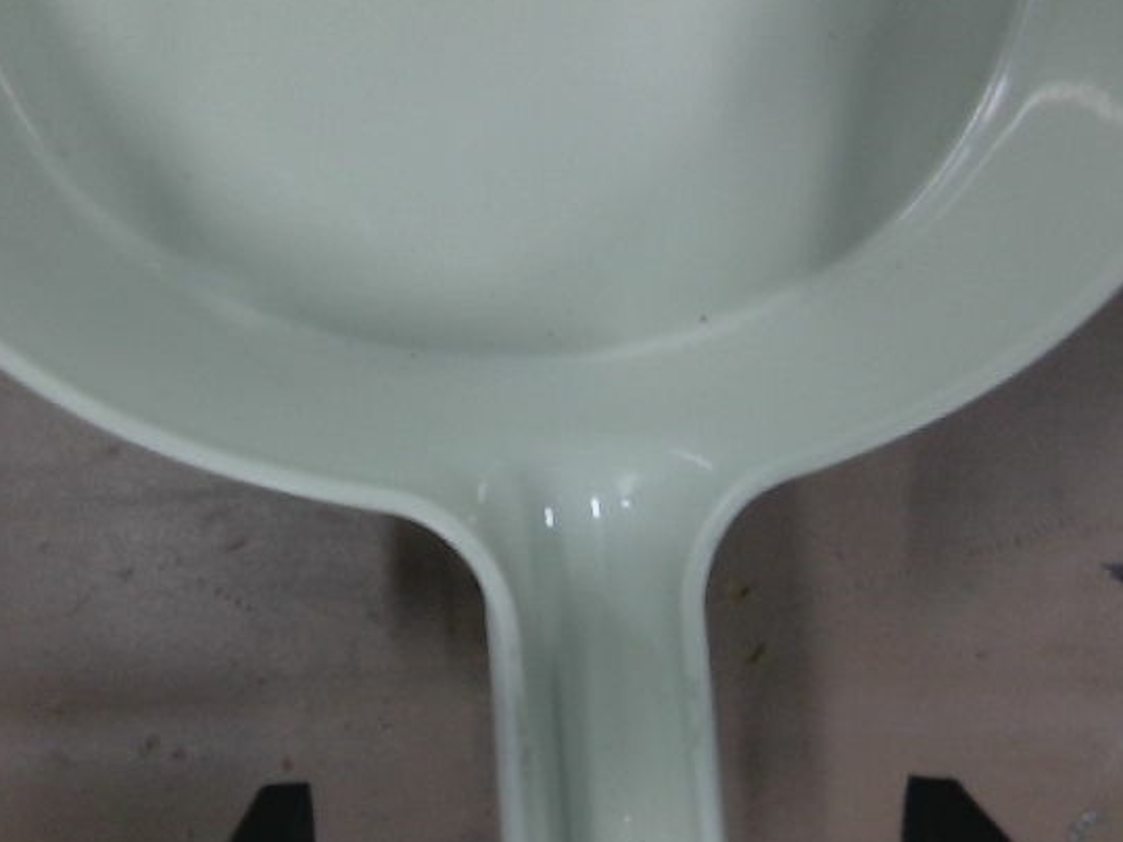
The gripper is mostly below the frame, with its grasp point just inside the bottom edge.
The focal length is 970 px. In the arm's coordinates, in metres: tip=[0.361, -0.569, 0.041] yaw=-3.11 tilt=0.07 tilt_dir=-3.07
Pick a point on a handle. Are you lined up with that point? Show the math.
Handle: at (600, 657)
Where the gripper would land: (603, 803)
Gap right in the image ≈ -0.002 m
Gap up in the image ≈ 0.032 m
Image right, in the arm's axes = (cos(yaw), sin(yaw)) = (cos(-3.11), sin(-3.11)) = (-1.000, -0.032)
Image up, in the arm's axes = (-sin(yaw), cos(yaw)) = (0.032, -1.000)
Move = gap right × image right + gap up × image up = -0.002 × (-1.000, -0.032) + 0.032 × (0.032, -1.000) = (0.003, -0.032) m
Target = tip + move = (0.361, -0.569) + (0.003, -0.032) = (0.364, -0.601) m
Length of the move = √(0.003² + (-0.032)²) = 0.032 m
Lined up (within 0.02 m)? 0.032 ≥ 0.02, so no
